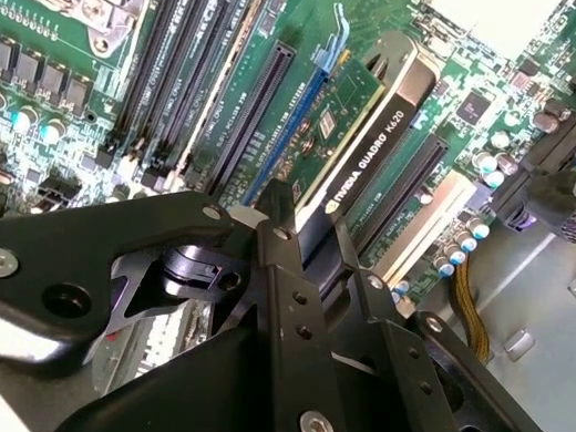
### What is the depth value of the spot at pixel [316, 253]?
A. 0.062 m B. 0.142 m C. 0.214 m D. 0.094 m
B

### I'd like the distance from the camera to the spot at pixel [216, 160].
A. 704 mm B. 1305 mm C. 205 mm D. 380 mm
C

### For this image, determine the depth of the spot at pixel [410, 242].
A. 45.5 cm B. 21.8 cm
B

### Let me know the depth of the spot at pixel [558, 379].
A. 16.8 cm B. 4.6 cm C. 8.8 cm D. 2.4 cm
A

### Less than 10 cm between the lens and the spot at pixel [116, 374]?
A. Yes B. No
B

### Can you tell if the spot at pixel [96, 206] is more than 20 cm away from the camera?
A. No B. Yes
A

